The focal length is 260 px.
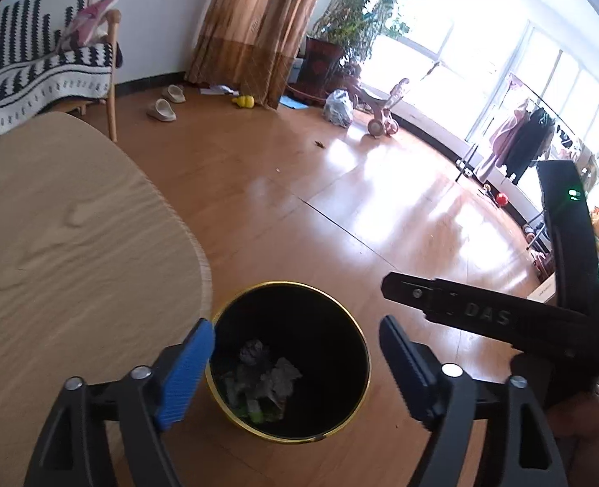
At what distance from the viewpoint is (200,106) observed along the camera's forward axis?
137.4 centimetres

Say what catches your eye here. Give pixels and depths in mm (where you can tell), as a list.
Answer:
- glossy brown wooden floor (292, 215): 909 mm
- pale wood-grain desk (50, 249)
- round waste bin (359, 358): 369 mm

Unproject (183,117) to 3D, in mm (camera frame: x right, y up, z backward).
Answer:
(-640, 706, -1204)

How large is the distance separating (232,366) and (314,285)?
0.350 metres

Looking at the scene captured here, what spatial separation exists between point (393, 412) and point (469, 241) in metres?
1.201

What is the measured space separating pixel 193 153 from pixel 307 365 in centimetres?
94.0

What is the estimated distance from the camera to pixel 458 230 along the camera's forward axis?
4.416ft

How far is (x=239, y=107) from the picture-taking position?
1.497m

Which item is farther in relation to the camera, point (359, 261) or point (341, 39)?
point (341, 39)

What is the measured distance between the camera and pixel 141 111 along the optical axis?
1.156m

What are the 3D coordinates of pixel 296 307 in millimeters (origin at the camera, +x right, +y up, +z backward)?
(-5, -110, -431)

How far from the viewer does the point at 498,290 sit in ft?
3.585

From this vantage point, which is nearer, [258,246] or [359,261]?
[258,246]

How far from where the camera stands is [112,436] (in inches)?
2.88

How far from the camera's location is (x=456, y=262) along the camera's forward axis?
3.586 ft

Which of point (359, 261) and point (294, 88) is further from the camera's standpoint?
point (294, 88)

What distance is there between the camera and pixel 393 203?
4.048 feet

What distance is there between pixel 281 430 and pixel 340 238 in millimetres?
669
